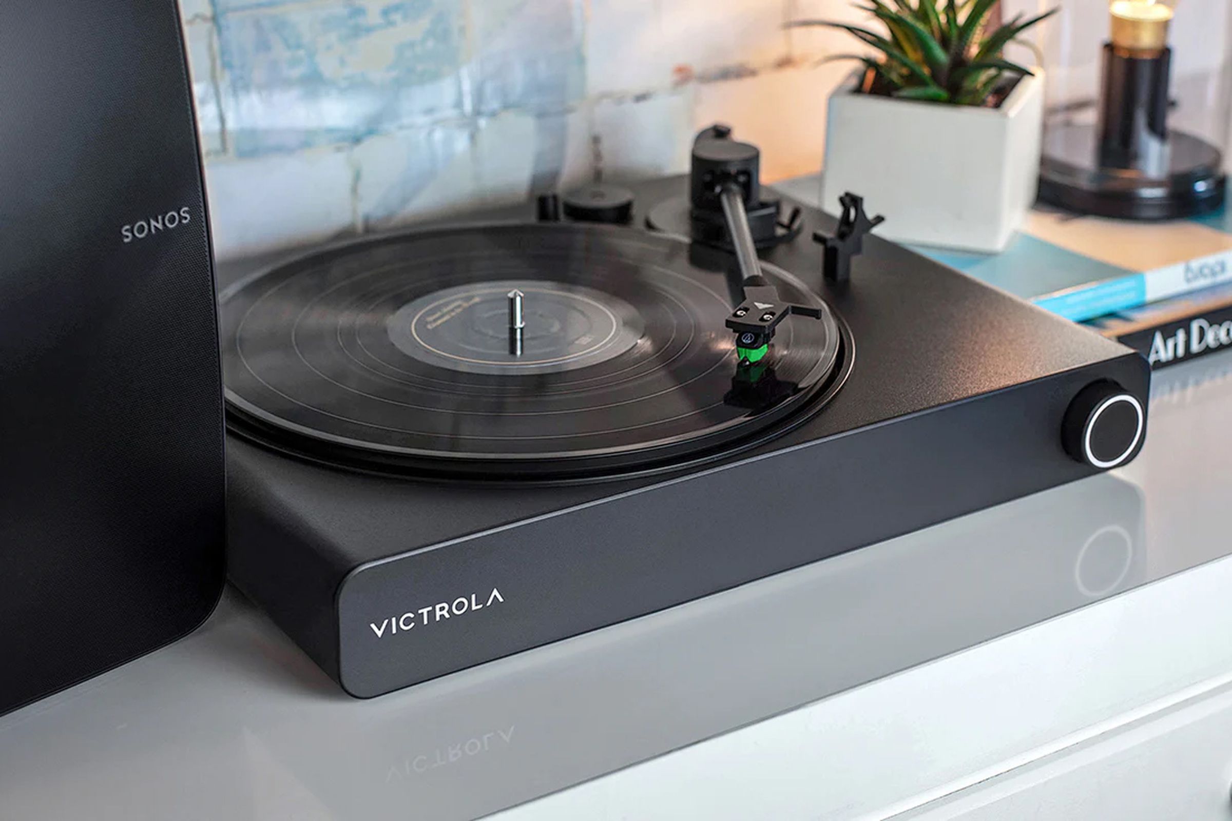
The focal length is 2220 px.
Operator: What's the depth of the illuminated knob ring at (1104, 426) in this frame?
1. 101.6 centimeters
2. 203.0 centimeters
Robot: 1
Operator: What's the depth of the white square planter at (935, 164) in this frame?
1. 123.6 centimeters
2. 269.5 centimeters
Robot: 1
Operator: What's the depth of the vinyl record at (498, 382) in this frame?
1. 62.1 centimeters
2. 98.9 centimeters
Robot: 2
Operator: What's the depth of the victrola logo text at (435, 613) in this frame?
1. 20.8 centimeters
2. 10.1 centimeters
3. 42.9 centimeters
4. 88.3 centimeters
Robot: 4
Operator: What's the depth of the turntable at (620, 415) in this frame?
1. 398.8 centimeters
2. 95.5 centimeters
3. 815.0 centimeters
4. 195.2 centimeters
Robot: 2
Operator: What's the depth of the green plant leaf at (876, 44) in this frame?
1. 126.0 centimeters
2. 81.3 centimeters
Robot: 1
